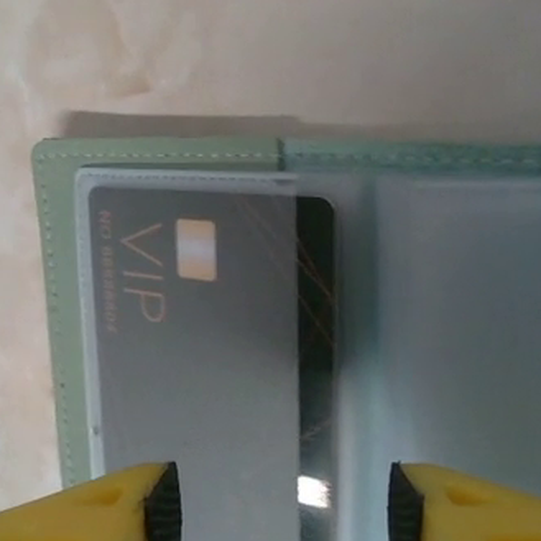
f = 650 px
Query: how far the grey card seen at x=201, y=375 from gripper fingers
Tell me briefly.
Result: 3.5cm away.
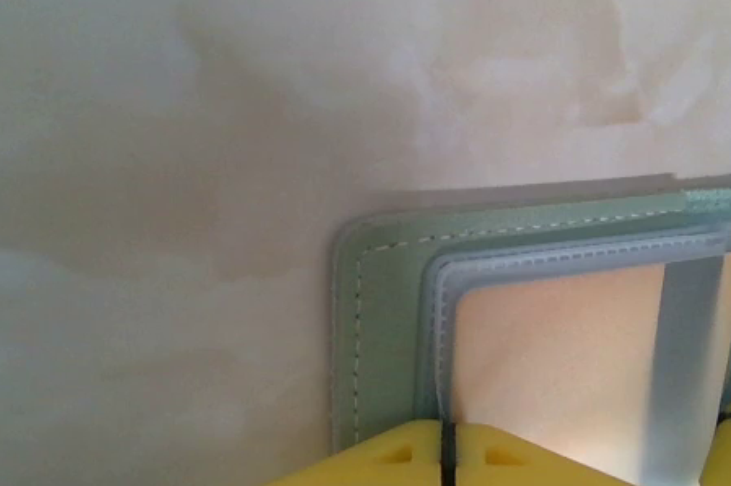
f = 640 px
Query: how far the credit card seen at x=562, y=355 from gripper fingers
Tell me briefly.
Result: 2.3cm away.
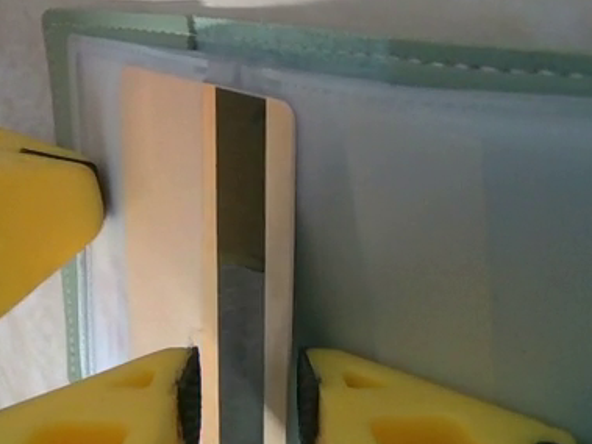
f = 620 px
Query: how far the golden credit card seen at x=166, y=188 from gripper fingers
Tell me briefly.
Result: 3.9cm away.
